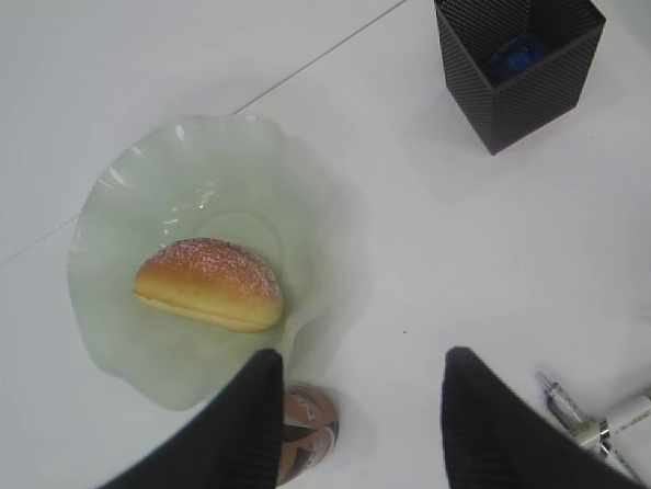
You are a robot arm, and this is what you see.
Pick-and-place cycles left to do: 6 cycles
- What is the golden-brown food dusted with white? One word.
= Bread
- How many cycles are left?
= There are 6 cycles left.
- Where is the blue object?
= The blue object is inside the black square container.
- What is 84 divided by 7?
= 84 divided by 7 is 12.
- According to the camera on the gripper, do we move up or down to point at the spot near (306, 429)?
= down
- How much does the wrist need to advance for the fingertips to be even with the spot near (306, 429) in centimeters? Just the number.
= 16.4
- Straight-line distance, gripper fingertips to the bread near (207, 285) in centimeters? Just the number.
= 27.6
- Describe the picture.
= A gripper is above a white table with a bread roll in a pale green wavy-edged dish, a black container, a brown object and some metallic items.
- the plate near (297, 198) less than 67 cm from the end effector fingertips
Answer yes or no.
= Yes
